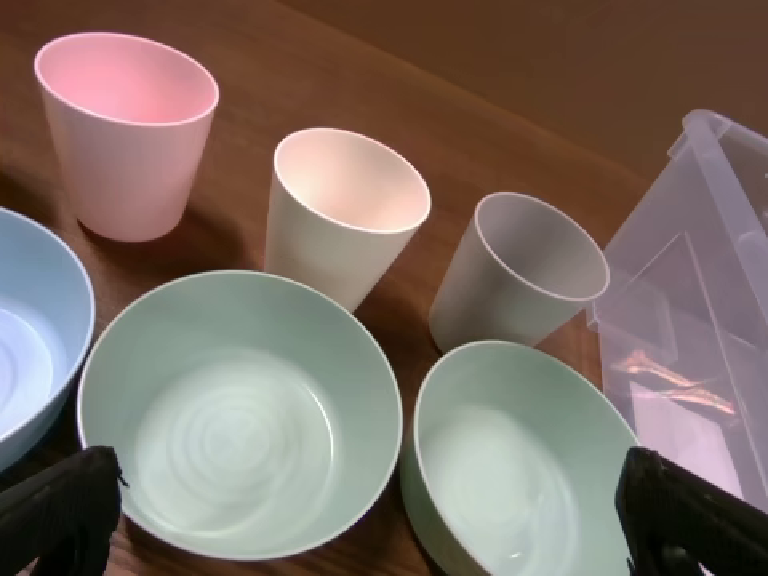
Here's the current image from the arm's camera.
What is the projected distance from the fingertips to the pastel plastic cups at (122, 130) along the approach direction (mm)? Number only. 151
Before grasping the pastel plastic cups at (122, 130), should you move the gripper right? Nope
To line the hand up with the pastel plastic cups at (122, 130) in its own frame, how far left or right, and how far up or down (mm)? left by 104, up by 37
